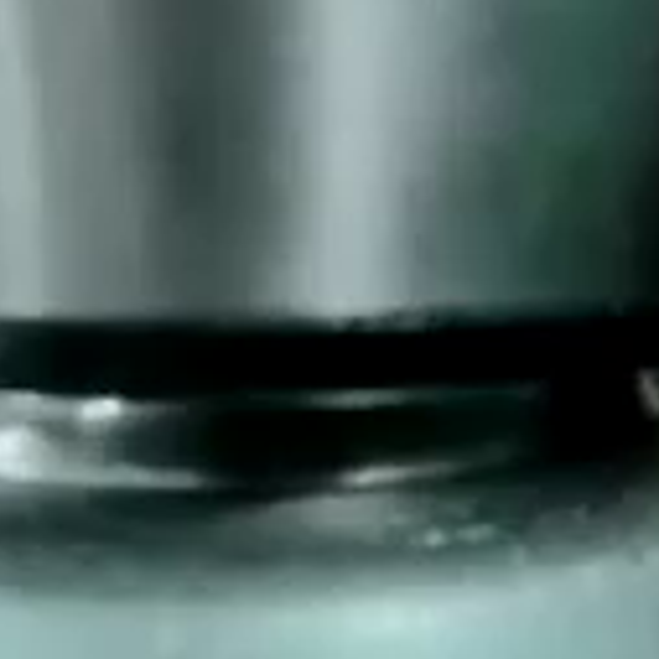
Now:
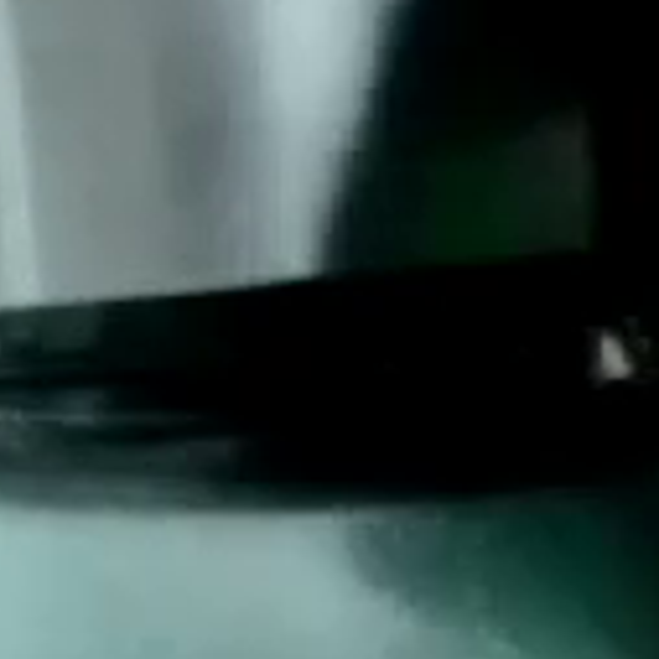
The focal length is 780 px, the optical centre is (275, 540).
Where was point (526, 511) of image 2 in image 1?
moved
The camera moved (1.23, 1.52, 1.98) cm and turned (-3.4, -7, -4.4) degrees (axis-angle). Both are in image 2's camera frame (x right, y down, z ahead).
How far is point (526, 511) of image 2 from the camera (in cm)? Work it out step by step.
Same point in image 1: it moved, so can't triangulate
Depth ~ 5.9 cm
